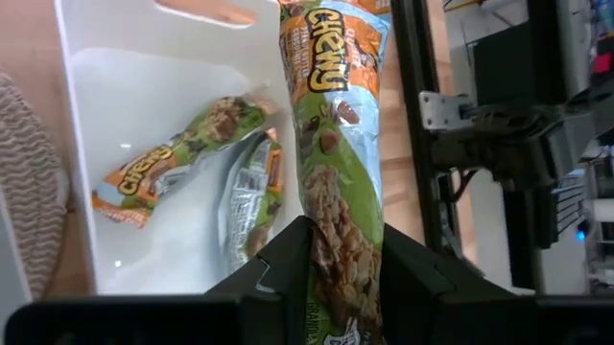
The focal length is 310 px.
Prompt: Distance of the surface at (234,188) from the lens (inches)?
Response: approx. 8.2 in

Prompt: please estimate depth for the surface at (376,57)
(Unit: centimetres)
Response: approx. 9.8 cm

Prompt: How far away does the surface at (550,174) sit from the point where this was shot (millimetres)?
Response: approx. 318 mm

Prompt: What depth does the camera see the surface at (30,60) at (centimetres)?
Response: approx. 15.7 cm

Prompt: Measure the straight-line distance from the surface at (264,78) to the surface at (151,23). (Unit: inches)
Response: approx. 3.0 in

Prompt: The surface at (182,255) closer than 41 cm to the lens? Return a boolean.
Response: true

